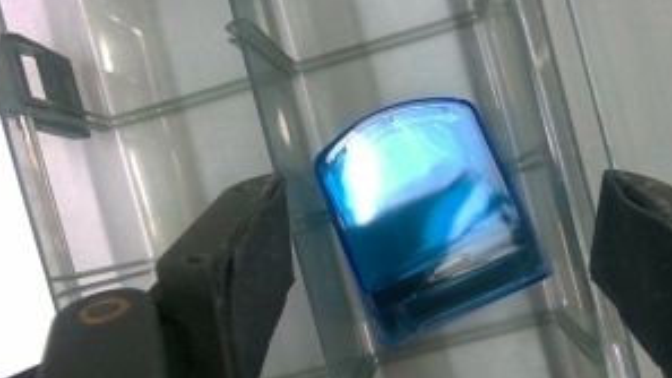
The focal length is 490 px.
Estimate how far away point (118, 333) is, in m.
0.063
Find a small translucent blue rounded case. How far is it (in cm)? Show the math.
Position in the image: (431, 218)
Endpoints: (378, 112), (467, 311)
Size in pixels = sqrt((467 - 378)^2 + (311 - 112)^2) = 218 px
Real size: about 6.0 cm
Distance = focal length * real size / size in pixels = 490 * 6.0 / 218 = 13.5 cm
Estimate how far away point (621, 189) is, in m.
0.090
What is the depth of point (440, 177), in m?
0.135
